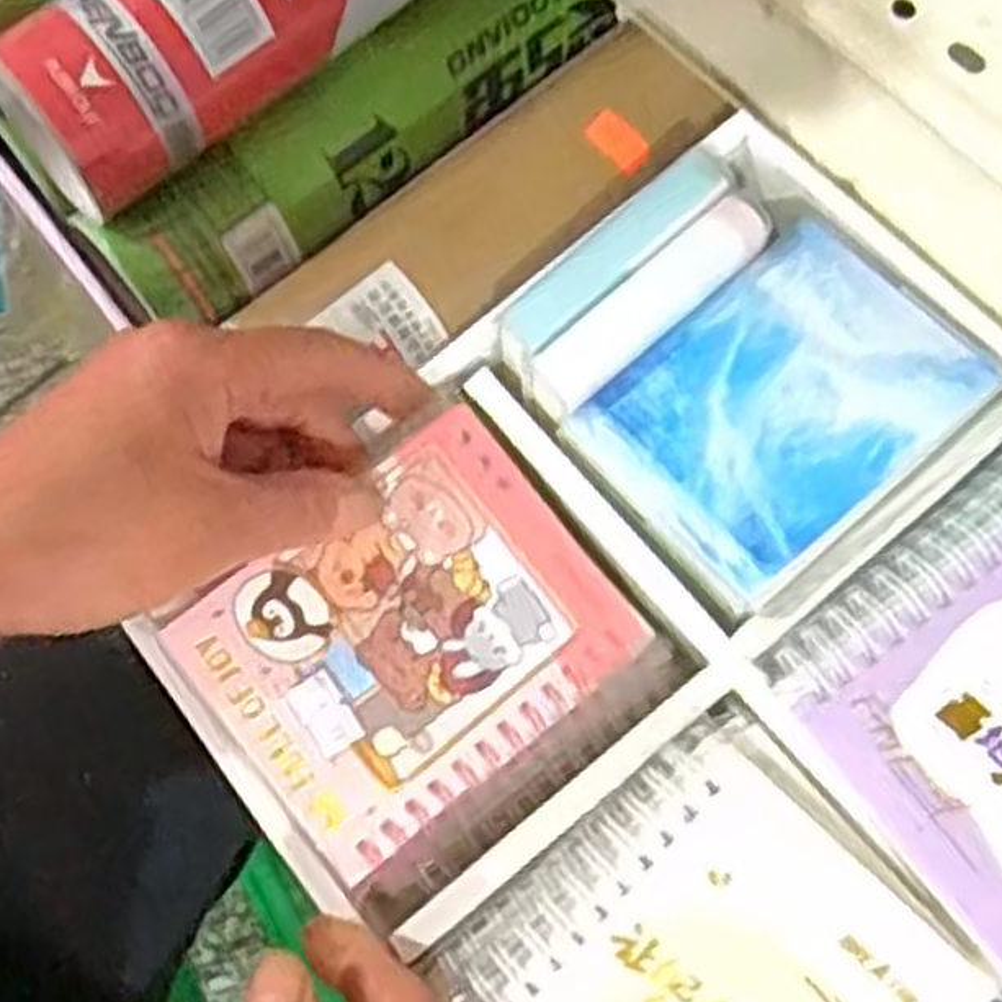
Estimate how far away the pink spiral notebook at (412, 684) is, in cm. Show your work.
Edges: (267, 782), (582, 545)
True size ≈ 11.2 cm
Size in the image = sqrt((582 - 267)^2 + (782 - 545)^2) = 394 px
Focal length ≈ 1240 px
Distance from the camera = focal length * true size / size in the image = 1240 * 11.2 / 394 = 35.2 cm
